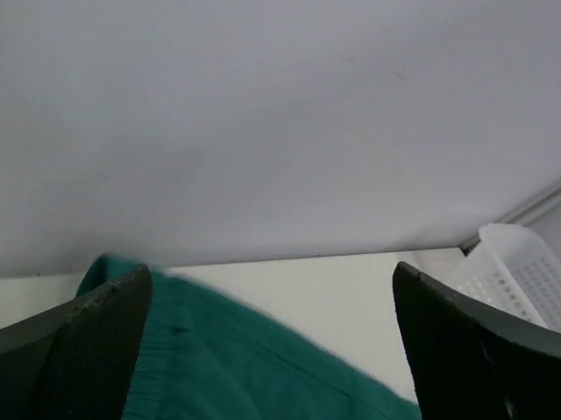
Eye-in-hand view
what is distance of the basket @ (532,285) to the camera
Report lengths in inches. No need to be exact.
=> I'd say 27 in.
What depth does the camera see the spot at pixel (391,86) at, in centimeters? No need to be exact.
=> Roughly 27 cm from the viewpoint.
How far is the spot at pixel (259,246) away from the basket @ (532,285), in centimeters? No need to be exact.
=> Around 53 cm.
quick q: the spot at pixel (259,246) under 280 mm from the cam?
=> No
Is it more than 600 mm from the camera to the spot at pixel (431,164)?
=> No
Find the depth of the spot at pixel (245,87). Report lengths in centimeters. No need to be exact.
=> About 22 cm.
